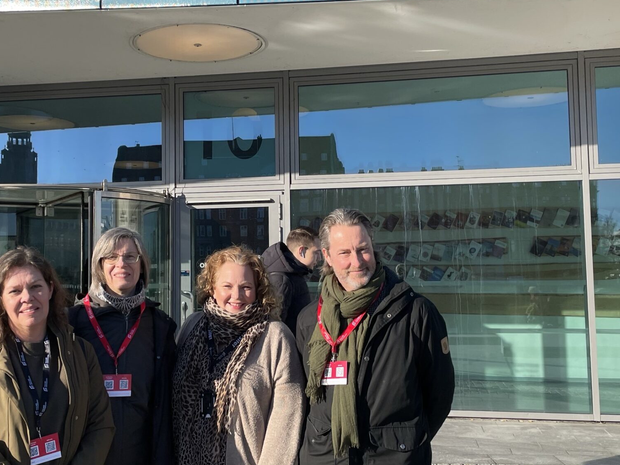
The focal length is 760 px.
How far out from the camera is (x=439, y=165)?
7867 millimetres

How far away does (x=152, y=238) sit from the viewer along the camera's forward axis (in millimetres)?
7808

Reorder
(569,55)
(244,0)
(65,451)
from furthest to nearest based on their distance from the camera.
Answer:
(569,55) → (244,0) → (65,451)

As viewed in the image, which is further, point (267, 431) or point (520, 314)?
point (520, 314)

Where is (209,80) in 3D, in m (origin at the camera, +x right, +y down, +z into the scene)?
(-1.10, -1.66, 8.13)

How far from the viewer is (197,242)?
8.10 metres

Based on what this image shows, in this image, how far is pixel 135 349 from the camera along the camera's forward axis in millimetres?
3018

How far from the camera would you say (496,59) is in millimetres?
7753

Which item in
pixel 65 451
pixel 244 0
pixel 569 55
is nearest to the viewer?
pixel 65 451

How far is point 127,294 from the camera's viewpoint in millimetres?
3038

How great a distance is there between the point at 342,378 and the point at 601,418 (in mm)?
5639

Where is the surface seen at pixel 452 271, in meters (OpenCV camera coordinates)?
(1.45, 0.39, 7.87)

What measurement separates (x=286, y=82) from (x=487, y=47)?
6.88ft

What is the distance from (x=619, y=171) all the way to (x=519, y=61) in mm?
1464

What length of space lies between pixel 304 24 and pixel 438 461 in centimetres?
379

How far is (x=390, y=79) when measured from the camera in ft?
26.1

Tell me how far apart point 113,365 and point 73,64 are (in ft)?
17.4

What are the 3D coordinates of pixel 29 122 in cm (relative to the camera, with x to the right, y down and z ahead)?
(-318, -125, 837)

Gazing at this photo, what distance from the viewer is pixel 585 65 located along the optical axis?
7641mm

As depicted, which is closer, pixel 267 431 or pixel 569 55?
pixel 267 431

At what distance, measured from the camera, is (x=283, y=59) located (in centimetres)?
756

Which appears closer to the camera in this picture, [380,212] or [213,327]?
[213,327]

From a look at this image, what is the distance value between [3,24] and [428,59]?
4102 mm
